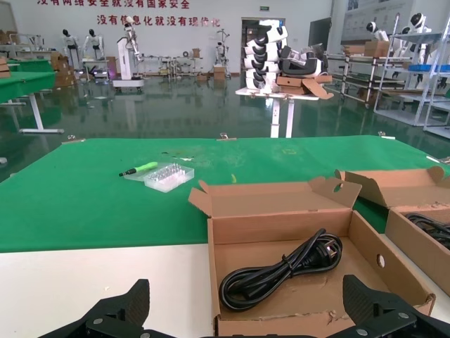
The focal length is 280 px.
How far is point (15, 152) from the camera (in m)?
2.790
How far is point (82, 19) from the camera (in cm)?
586.5
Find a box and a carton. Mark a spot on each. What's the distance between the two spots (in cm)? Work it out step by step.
Box: at (375, 48), depth ~ 434.4 cm
Carton: at (419, 190), depth ~ 61.6 cm
Difference in the image plane ~ 277.5 cm
Depth difference = 434.4 - 61.6 = 372.8 cm
Total distance = sqrt(difference in the image plane**2 + depth difference**2) = sqrt(277.5**2 + 372.8**2) = 464.7 cm
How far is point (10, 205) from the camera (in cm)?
57.8
